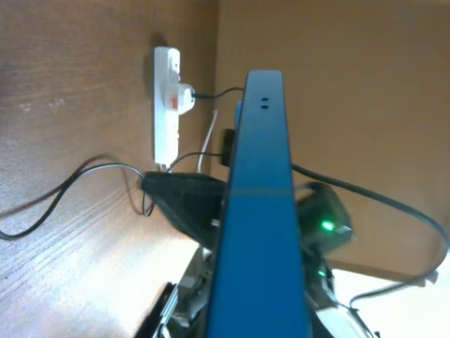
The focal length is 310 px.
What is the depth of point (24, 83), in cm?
27.2
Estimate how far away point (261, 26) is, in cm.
84.8
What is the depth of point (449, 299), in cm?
267.6
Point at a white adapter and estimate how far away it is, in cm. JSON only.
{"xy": [174, 99], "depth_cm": 50.9}
